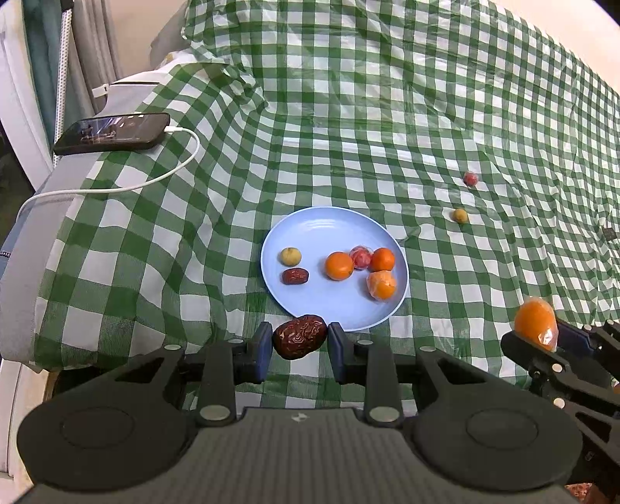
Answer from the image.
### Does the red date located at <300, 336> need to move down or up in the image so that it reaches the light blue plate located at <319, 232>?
up

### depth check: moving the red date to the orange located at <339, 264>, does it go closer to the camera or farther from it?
farther

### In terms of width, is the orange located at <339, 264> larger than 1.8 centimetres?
Yes.

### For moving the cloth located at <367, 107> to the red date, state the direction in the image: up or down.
down

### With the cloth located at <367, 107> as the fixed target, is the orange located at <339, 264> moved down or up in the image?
up

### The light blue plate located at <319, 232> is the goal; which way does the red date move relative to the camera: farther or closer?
farther

